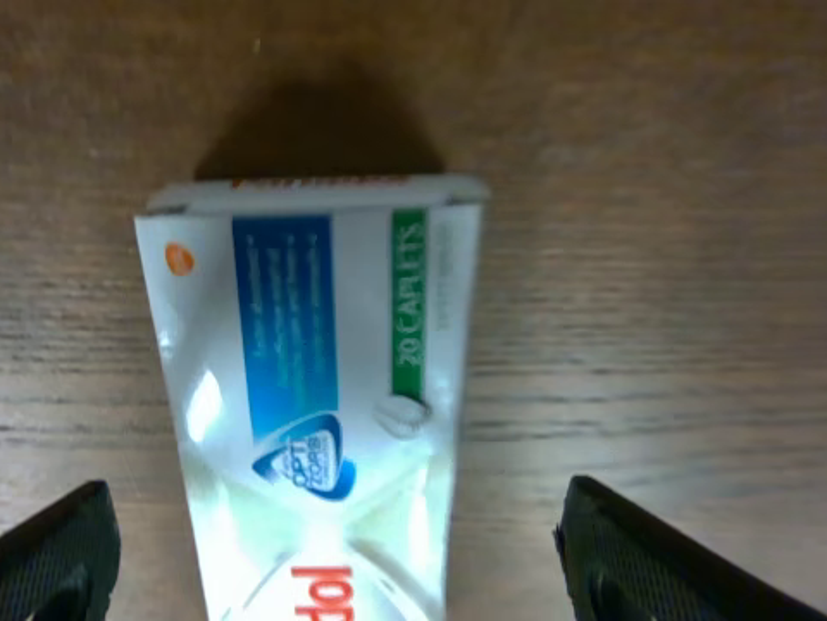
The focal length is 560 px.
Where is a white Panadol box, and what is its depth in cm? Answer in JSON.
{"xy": [310, 269], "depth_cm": 8.2}
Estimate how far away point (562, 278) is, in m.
0.115
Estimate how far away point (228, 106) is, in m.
0.100
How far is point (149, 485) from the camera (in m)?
0.133
